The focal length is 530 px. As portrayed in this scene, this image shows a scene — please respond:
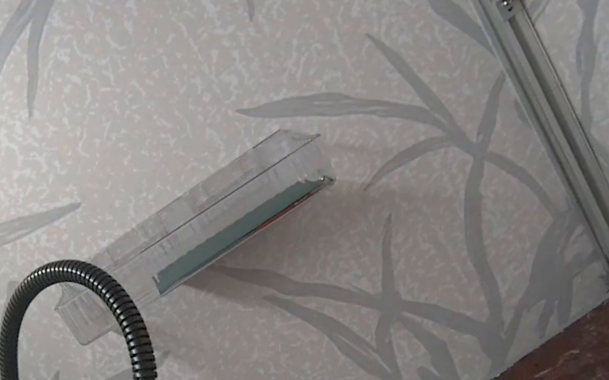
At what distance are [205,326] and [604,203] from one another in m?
0.550

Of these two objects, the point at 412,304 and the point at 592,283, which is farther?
the point at 592,283

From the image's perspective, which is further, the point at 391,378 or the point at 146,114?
the point at 391,378

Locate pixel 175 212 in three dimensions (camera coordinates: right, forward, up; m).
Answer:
(-0.163, 0.658, -0.025)

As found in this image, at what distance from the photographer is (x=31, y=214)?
647 mm

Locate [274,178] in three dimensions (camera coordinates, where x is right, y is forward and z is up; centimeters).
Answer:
(-3.9, 63.0, 1.0)

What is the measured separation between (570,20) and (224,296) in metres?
0.504

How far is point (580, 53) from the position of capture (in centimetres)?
77.9

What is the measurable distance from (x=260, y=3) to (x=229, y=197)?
26.1 cm

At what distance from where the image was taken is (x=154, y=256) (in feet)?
2.005

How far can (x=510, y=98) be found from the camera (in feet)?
2.757

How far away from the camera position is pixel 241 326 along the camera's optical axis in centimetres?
72.5

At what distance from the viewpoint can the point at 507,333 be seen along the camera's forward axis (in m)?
0.835

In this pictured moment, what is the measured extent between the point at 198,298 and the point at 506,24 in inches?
19.89

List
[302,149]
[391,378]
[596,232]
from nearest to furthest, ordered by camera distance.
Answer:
[302,149], [391,378], [596,232]

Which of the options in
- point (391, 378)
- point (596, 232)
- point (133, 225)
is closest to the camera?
point (133, 225)

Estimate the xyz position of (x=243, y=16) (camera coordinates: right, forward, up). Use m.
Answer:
(-0.087, 0.739, 0.204)

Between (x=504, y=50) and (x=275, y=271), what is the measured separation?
0.395m

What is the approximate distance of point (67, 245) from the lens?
659 millimetres

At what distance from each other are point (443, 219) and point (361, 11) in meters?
0.281

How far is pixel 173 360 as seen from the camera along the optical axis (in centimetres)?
69.5

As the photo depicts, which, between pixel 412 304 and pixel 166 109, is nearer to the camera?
pixel 166 109

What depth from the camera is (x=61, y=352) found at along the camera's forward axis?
2.128 ft
